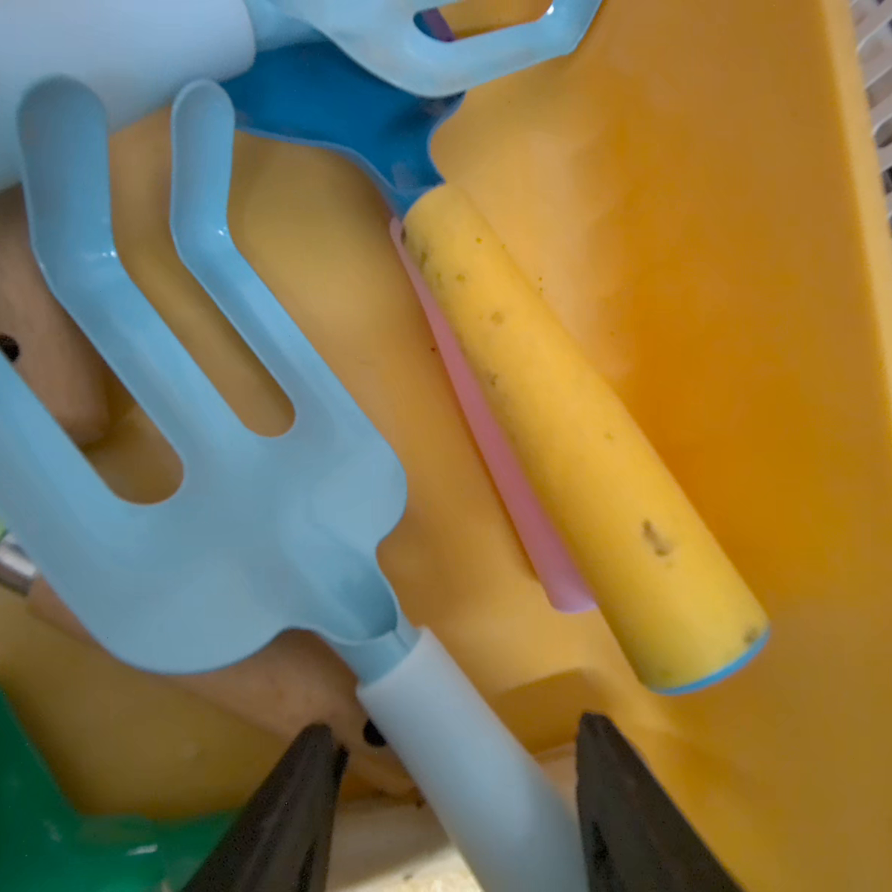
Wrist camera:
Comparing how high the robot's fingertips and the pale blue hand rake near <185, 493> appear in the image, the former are lower.
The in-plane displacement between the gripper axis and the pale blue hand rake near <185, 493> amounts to 49 mm left and 41 mm up.
